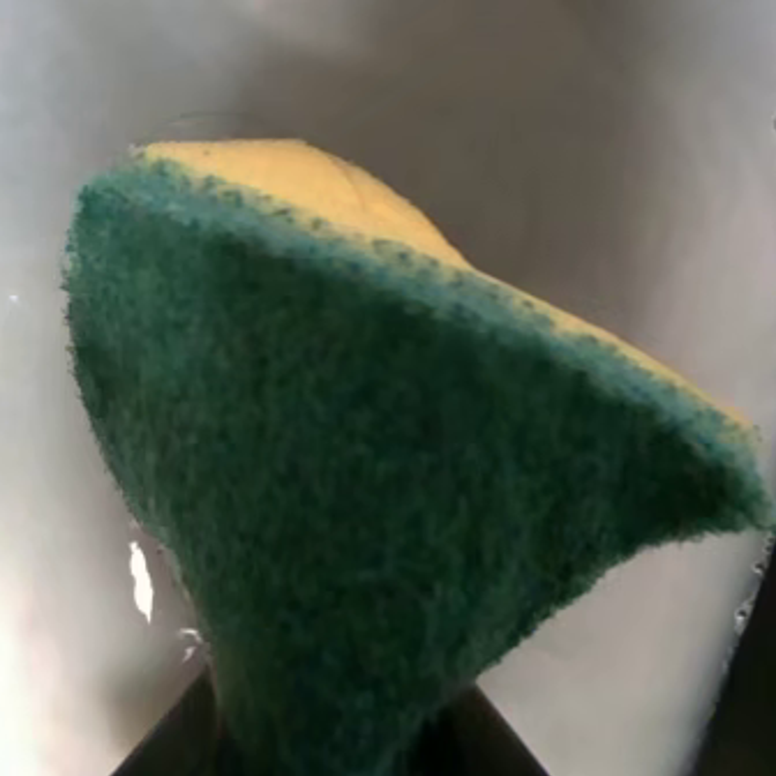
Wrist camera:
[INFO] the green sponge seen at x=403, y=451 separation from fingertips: 5 centimeters
